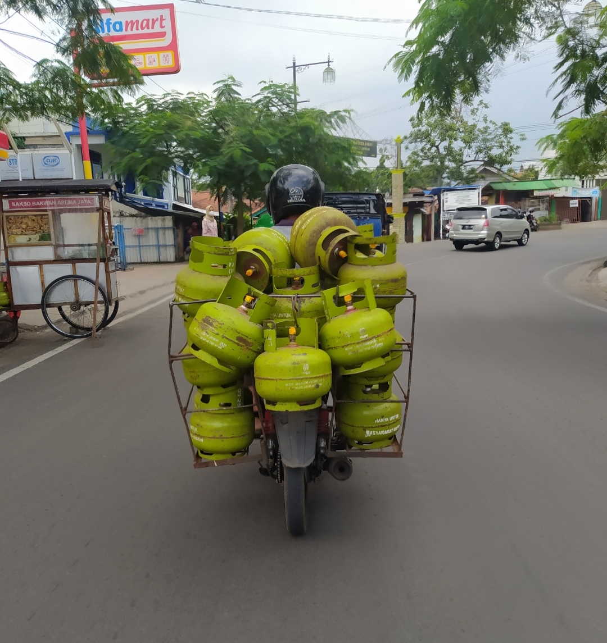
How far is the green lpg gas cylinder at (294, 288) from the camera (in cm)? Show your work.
Opposite edges: (318, 267), (318, 325)
Actual size ≈ 30.4 cm
Size in the image = 325 − 267 = 58 px
Focal length ≈ 590 px
Distance from the camera = focal length × actual size / size in the image = 590 × 30.4 / 58 = 309.2 cm
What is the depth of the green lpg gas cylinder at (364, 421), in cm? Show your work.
Opposite edges: (336, 421), (401, 421)
Actual size ≈ 34.4 cm
Size in the image = 401 − 336 = 65 px
Distance from the camera = focal length × actual size / size in the image = 590 × 34.4 / 65 = 312.2 cm
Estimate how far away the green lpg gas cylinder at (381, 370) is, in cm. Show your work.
Opposite edges: (351, 382), (400, 335)
Actual size ≈ 35.9 cm
Size in the image = √((400 − 351)² + (382 − 335)²) = 68 px
Distance from the camera = focal length × actual size / size in the image = 590 × 35.9 / 68 = 311.5 cm
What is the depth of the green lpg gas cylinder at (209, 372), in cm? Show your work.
Opposite edges: (181, 362), (240, 377)
Actual size ≈ 30.6 cm
Size in the image = √((240 − 181)² + (377 − 362)²) = 61 px
Distance from the camera = focal length × actual size / size in the image = 590 × 30.6 / 61 = 296.0 cm
